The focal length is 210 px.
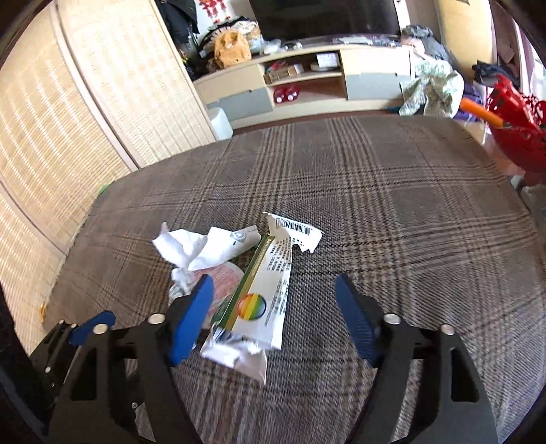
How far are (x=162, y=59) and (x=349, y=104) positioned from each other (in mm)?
1112

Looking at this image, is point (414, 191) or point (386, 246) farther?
point (414, 191)

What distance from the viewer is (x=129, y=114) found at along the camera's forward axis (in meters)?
0.55

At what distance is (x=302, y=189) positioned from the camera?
249 mm

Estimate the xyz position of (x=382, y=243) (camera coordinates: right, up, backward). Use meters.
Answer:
(0.102, -0.018, -0.175)

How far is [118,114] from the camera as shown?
51.3cm

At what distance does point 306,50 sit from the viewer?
93.5 centimetres

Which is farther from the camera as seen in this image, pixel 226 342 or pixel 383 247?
pixel 383 247

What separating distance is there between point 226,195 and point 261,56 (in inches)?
49.44

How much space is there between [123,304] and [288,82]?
150.3cm

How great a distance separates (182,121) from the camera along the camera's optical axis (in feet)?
2.65

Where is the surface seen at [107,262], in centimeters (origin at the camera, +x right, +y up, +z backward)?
(-28.6, -6.6, -27.7)

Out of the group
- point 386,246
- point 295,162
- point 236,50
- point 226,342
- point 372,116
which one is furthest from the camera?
point 236,50

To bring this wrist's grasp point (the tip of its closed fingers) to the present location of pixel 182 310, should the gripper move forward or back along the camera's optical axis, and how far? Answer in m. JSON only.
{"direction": "back", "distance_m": 0.048}

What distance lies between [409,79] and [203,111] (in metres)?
1.27

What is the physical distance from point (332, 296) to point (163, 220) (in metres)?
0.26

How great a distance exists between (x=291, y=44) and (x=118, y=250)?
1570 mm

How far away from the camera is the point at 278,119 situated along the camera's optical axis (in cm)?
131.4

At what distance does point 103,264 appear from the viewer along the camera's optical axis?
279mm

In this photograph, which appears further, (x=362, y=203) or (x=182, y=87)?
(x=182, y=87)

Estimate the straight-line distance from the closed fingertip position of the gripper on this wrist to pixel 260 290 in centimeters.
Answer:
1.5

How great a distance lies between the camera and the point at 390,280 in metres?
0.15

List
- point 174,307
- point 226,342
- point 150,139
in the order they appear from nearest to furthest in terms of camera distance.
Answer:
point 174,307 → point 226,342 → point 150,139

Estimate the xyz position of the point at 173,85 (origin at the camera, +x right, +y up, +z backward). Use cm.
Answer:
(-43.6, 61.3, -70.5)

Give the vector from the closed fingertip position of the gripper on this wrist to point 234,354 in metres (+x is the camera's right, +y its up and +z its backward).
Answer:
(-0.029, -0.058, 0.000)

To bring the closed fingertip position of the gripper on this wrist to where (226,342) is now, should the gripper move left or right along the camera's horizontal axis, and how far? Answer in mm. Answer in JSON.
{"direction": "left", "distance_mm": 33}

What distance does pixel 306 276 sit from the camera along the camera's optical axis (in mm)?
178
